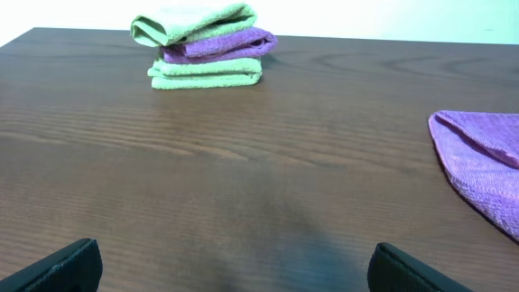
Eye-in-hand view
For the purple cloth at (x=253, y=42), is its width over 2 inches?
no

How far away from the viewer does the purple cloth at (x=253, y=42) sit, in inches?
approximately 16.3 inches

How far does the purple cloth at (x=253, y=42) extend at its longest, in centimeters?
approximately 16.1 centimeters

